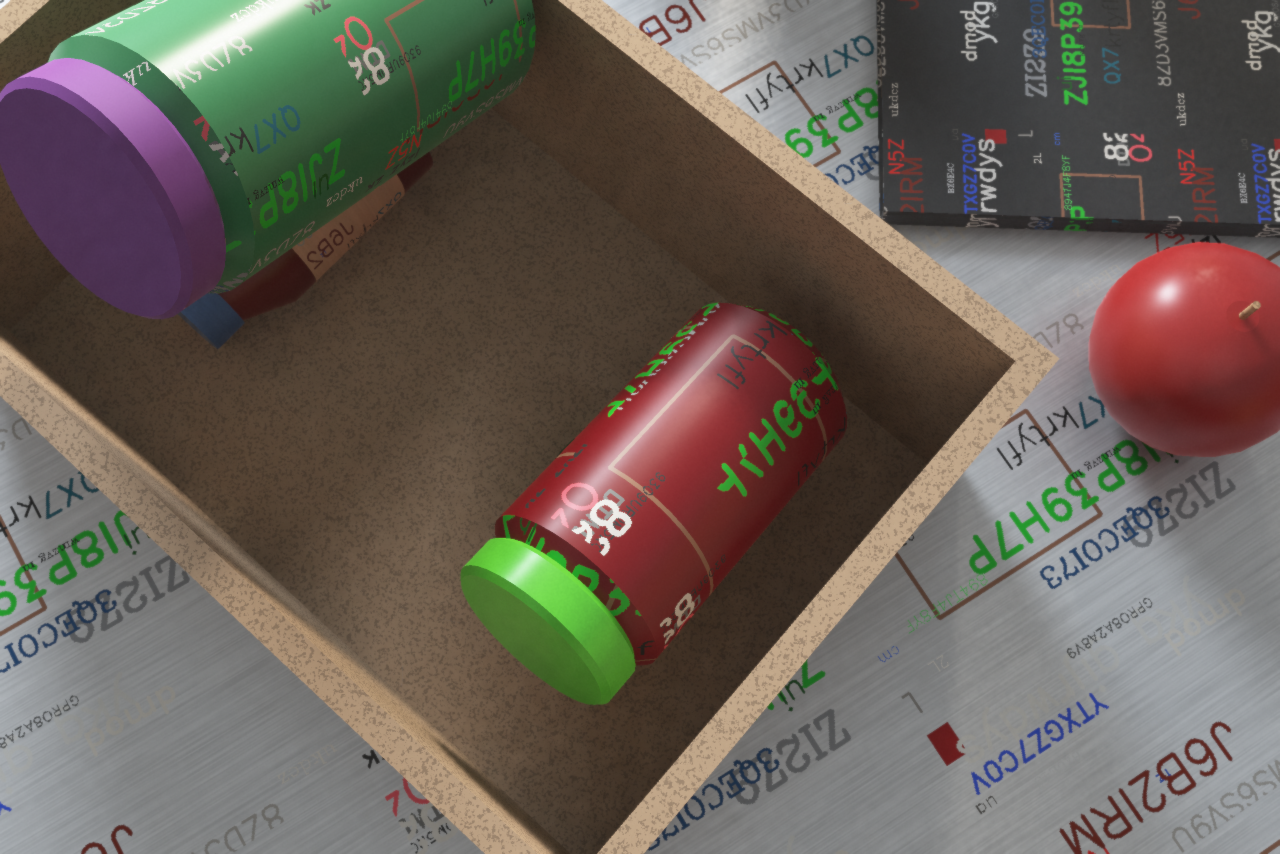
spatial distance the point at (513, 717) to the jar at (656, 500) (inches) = 5
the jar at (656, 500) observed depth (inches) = 15
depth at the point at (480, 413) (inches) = 20
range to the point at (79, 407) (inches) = 17
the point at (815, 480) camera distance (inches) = 19
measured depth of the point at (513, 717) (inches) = 18
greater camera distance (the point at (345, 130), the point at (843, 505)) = point at (843, 505)
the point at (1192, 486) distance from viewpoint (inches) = 20
